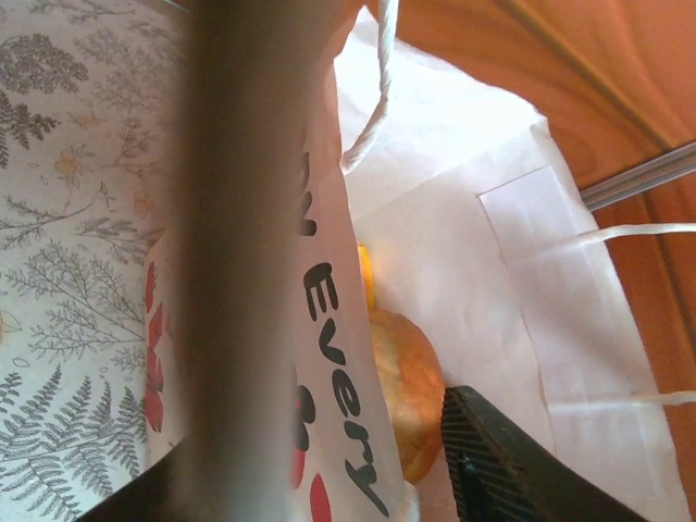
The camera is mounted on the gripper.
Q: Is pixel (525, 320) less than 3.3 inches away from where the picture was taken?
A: No.
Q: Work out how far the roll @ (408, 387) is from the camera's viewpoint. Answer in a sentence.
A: I'd estimate 7.8 inches.
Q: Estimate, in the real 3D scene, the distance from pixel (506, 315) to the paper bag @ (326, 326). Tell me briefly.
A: About 5.2 inches.
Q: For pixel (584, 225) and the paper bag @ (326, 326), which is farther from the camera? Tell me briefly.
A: Farther: pixel (584, 225)
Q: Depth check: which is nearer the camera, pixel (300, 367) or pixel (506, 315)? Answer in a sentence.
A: Pixel (300, 367) is nearer the lens.
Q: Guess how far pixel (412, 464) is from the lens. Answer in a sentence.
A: Its depth is about 7.7 inches.
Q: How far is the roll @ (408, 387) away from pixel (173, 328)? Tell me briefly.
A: About 5.1 inches apart.
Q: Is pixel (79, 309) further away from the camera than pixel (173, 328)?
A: Yes.
